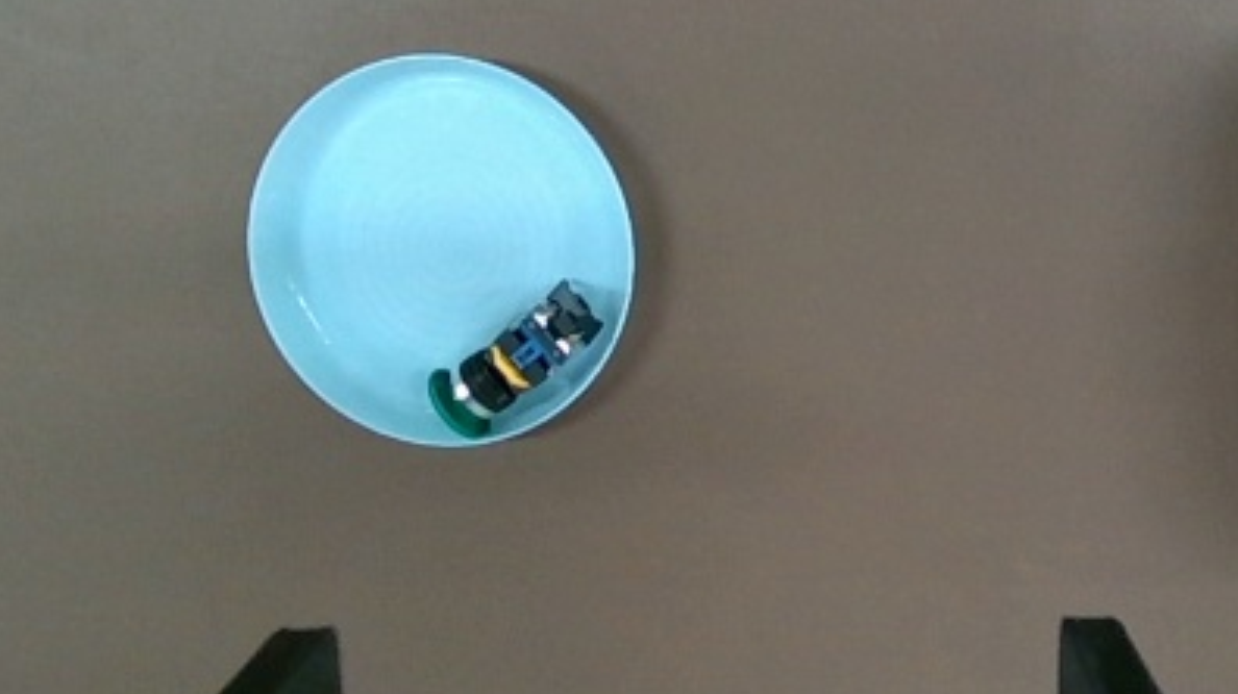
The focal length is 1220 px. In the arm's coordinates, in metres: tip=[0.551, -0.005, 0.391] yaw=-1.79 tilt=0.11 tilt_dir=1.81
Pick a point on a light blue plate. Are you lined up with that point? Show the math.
Light blue plate: at (432, 195)
Spot straight below the gripper: (847, 202)
Gap right in the picture ~ -0.197 m
Gap up in the picture ~ 0.004 m
Picture right, in the arm's axes = (cos(yaw), sin(yaw)) = (cos(-1.79), sin(-1.79)) = (-0.217, -0.976)
Picture up, in the arm's axes = (-sin(yaw), cos(yaw)) = (0.976, -0.217)
Move = gap right * picture right + gap up * picture up = -0.197 * (-0.217, -0.976) + 0.004 * (0.976, -0.217) = (0.047, 0.191) m
Target = tip + move = (0.551, -0.005) + (0.047, 0.191) = (0.598, 0.186) m
Distance to move = sqrt(0.047**2 + 0.191**2) = 0.197 m
Lined up (within 0.02 m)? 0.197 >= 0.02, so no
